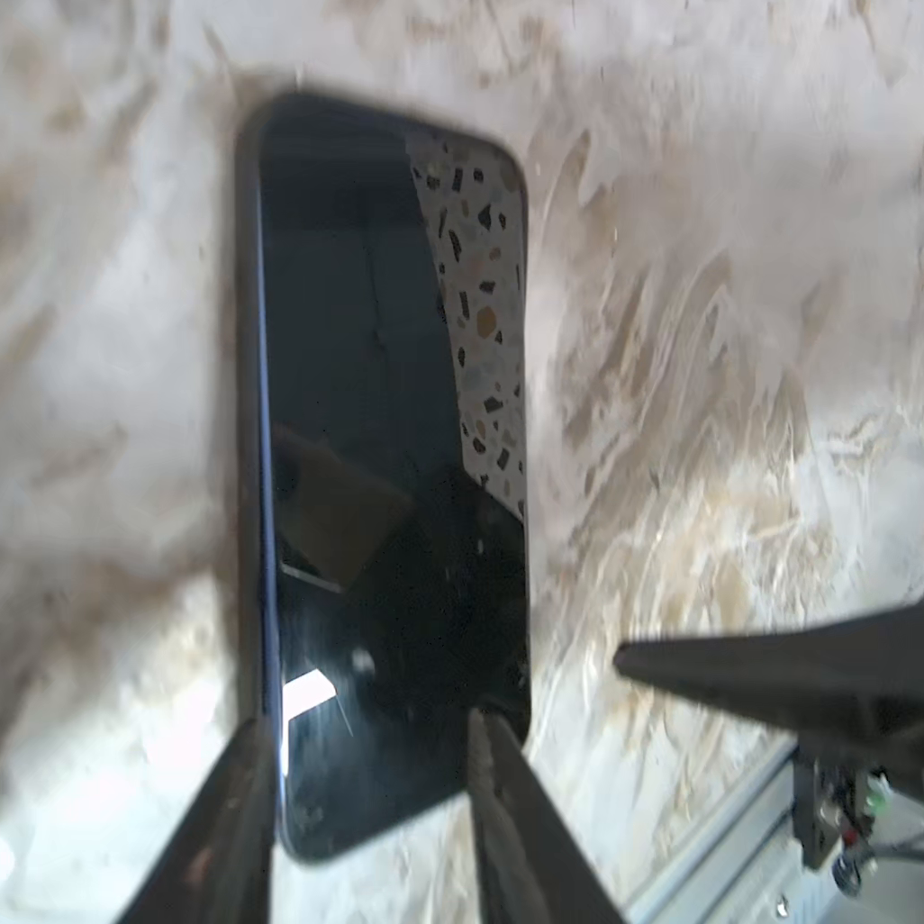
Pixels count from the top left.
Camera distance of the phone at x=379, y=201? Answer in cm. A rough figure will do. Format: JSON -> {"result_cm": 14}
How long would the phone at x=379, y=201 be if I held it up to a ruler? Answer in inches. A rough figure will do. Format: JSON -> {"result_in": 6}
